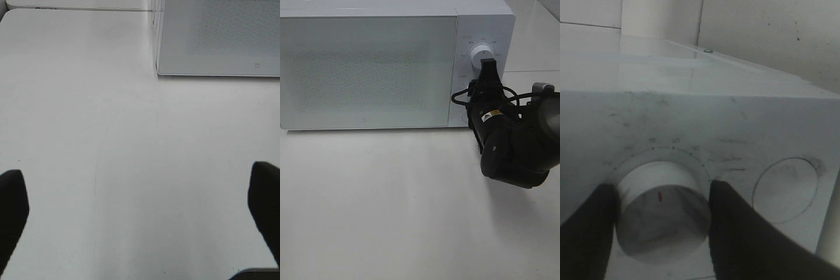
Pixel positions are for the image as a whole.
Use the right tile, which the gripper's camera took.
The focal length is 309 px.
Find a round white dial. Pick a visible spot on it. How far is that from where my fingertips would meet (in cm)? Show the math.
Where the fingertips would meet: at (659, 204), depth: about 12.0 cm
Round white dial: at (662, 213), depth: about 11.2 cm
Ahead = object depth - fingertip depth = 11.2 - 12.0 = -0.8 cm
Right of the fingertips: about 0.1 cm
Down from the fingertips: about 0.1 cm
Total distance = sqrt(ahead^2 + right^2 + down^2) = sqrt((-0.8)^2 + 0.1^2 + 0.1^2) = 0.8 cm
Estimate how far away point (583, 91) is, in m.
0.11
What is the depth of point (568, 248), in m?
0.07
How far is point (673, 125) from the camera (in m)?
0.12
